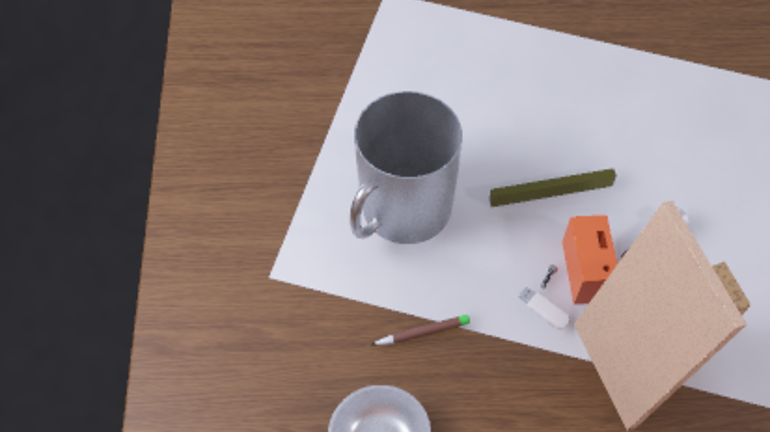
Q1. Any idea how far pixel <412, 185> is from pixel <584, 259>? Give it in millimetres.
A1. 169

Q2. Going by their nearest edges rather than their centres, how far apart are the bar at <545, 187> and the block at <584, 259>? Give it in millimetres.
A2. 51

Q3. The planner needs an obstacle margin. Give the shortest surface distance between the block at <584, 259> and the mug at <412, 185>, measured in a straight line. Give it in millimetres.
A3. 108

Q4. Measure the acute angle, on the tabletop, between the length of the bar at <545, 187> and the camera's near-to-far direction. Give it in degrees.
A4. 80

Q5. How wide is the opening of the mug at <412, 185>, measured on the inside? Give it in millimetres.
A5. 90

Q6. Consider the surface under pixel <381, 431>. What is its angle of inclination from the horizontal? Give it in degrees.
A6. 0

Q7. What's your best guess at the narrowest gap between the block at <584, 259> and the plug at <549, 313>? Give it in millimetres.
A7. 14

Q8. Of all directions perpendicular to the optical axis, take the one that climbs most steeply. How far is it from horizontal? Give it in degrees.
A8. 31

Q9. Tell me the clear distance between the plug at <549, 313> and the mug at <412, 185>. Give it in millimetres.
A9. 99

